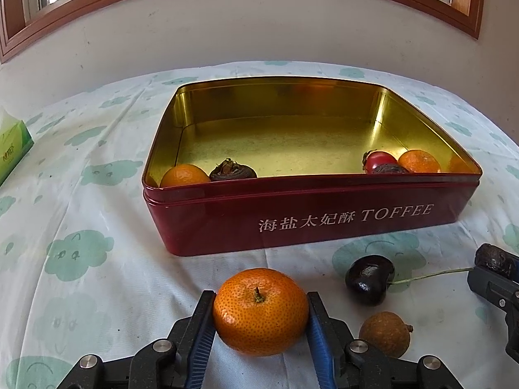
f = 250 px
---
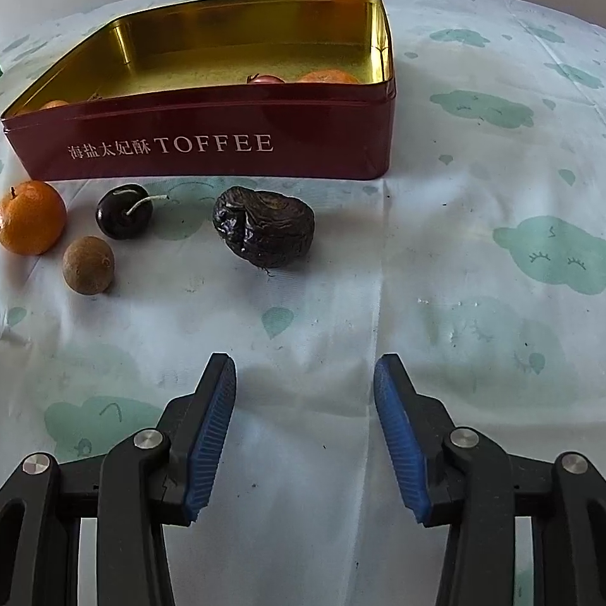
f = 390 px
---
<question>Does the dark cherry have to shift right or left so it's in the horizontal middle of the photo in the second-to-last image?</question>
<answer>Left.</answer>
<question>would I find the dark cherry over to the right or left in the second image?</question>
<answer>Left.</answer>
